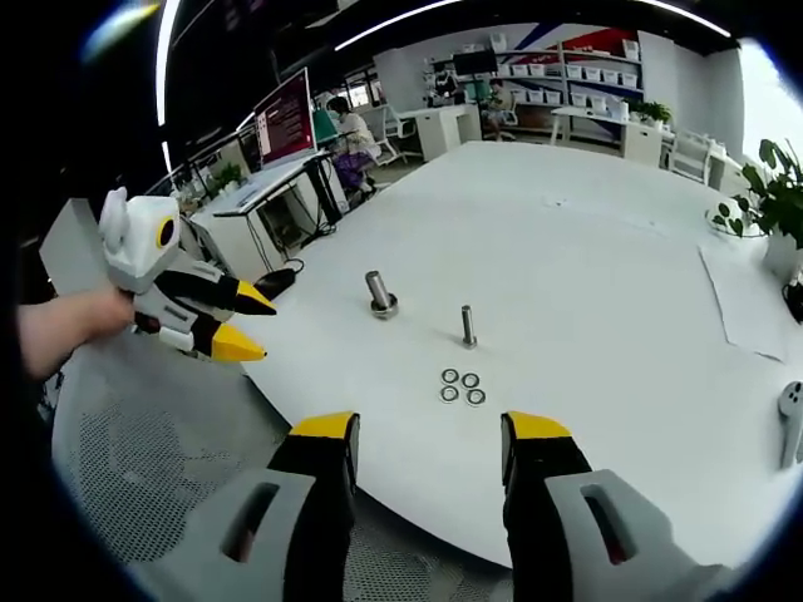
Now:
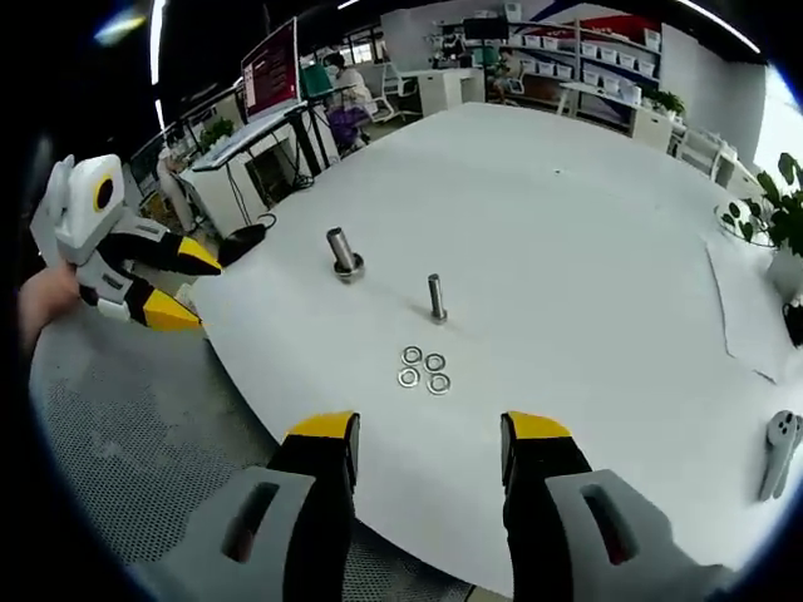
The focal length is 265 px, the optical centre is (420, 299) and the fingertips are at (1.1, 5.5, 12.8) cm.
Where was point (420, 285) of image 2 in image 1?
[454, 316]
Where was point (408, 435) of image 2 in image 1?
[451, 442]
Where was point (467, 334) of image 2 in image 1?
[497, 355]
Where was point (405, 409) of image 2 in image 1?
[447, 421]
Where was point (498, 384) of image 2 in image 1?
[527, 393]
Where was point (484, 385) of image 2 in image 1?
[515, 395]
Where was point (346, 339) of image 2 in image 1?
[388, 367]
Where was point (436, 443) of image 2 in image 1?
[476, 447]
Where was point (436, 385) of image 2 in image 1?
[473, 399]
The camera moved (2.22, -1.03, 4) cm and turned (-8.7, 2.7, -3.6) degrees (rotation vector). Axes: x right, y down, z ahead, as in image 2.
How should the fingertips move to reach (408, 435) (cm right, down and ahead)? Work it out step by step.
Match in image 1: (451, 442)
Lens distortion: too large to triangulate
Estimated depth ≈ 19.5 cm
Right of the camera ≈ -1.0 cm
Down from the camera ≈ 11.2 cm
From the fingertips = (right, down, depth) - fingertips = (-1.0, 11.2, 19.5) - (1.1, 5.5, 12.8) = (-2.1, 5.7, 6.7) cm
Between the fingers? no
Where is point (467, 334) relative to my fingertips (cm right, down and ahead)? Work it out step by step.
Match in image 1: (497, 355)
Lens distortion: too large to triangulate
Estimated depth ≈ 24.5 cm
Right of the camera = (x - centre x) * depth / focal length = (467 - 420) * 24.5 / 265 = 4.3 cm
Down from the camera = (y - centre y) * depth / focal length = (334 - 299) * 24.5 / 265 = 3.2 cm
From the fingertips = (right, down, depth) - fingertips = (4.3, 3.2, 24.5) - (1.1, 5.5, 12.8) = (3.2, -2.3, 11.7) cm
Between the fingers? no
